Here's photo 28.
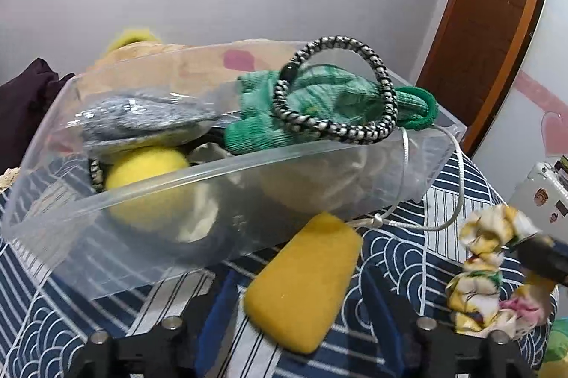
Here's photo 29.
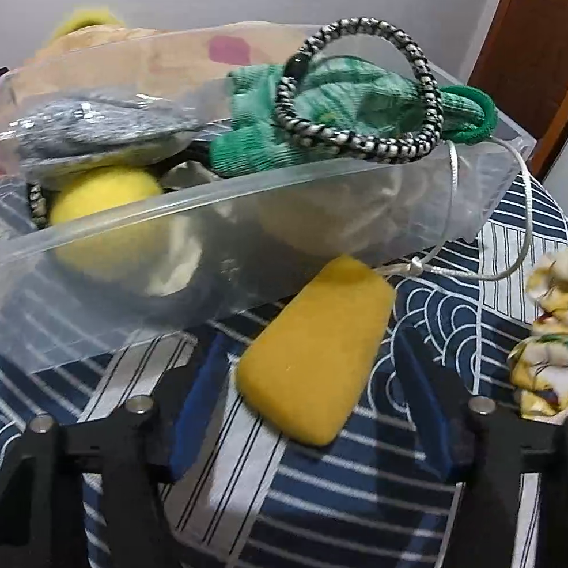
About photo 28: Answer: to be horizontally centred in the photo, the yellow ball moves right.
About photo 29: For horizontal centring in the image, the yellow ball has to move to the right.
